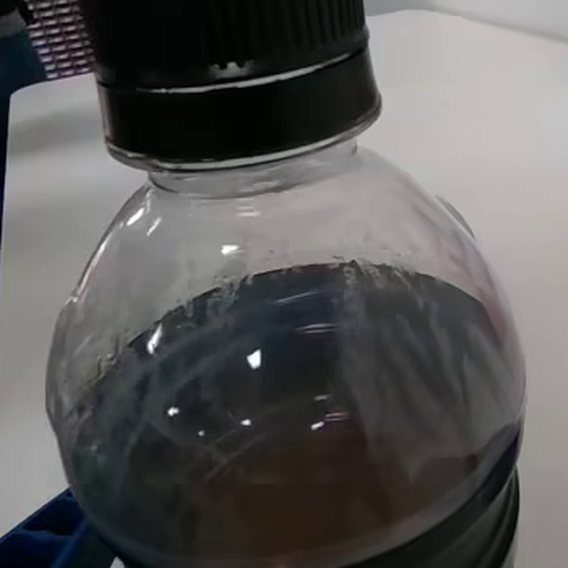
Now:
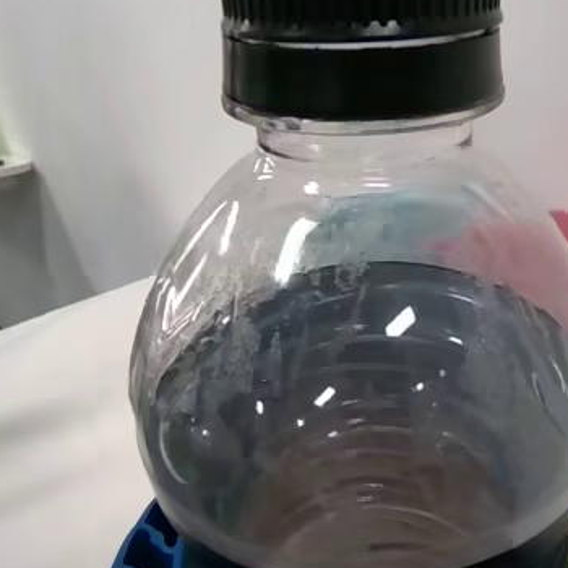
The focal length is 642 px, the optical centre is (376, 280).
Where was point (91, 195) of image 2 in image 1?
out of view
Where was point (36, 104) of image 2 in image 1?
out of view
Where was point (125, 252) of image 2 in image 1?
hidden
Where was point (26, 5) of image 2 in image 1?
out of view
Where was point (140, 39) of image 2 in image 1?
out of view
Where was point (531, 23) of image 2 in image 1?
out of view
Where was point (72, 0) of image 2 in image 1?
out of view
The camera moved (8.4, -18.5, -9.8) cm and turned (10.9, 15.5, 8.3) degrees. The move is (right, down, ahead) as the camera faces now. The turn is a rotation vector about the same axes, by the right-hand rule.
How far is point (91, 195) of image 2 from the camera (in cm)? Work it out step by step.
In image 1: out of view, so can't triangulate
Depth ~ 138.6 cm
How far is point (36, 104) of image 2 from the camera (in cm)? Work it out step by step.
In image 1: out of view, so can't triangulate
Depth ~ 144.5 cm
